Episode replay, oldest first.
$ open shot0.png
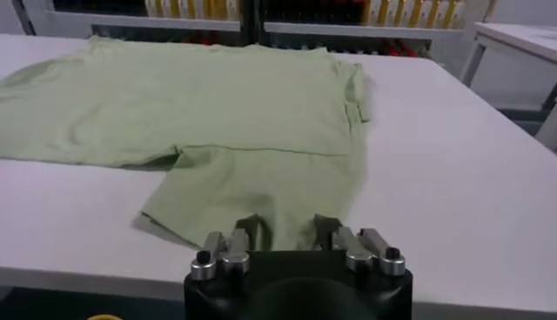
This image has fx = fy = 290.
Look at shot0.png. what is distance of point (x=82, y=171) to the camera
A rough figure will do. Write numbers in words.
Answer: ten inches
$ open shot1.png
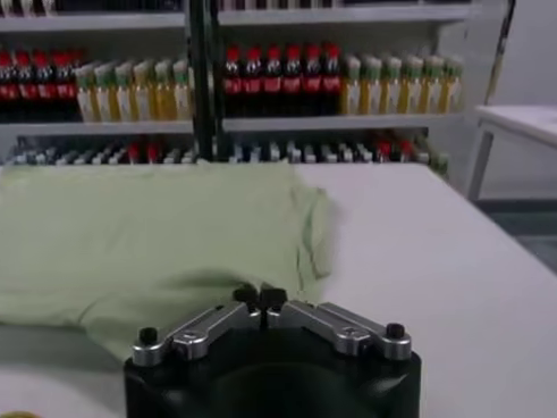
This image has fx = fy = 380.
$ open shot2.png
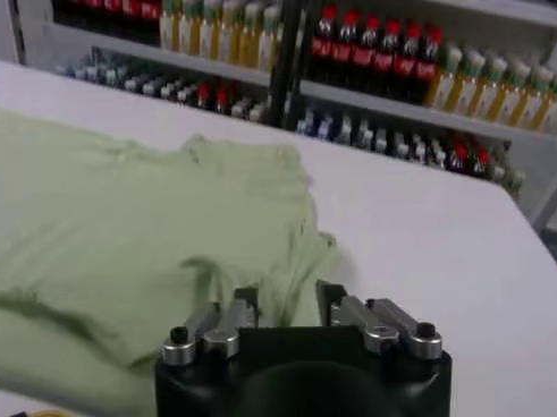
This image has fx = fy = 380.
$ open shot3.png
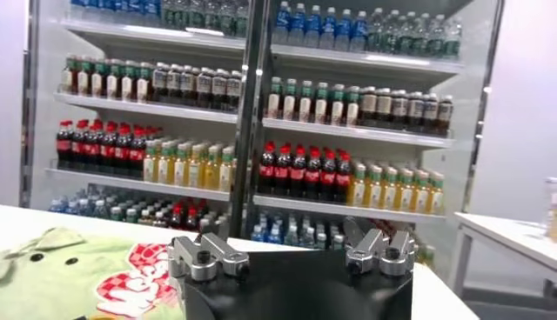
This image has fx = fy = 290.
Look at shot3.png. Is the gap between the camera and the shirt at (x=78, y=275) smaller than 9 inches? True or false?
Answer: false
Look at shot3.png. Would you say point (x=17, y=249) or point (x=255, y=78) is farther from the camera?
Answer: point (x=255, y=78)
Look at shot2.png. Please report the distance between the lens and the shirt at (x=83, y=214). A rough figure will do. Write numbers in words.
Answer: fifteen inches
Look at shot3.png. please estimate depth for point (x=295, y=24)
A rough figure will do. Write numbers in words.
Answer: fifty-three inches
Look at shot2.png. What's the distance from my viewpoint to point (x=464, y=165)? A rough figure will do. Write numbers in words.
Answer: fifty-three inches
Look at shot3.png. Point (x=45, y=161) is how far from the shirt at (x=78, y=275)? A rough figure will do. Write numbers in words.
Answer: fifty-three inches
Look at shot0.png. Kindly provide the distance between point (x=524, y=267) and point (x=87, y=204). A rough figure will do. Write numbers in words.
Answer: thirteen inches
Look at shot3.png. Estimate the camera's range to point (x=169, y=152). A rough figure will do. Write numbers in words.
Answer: fifty-three inches
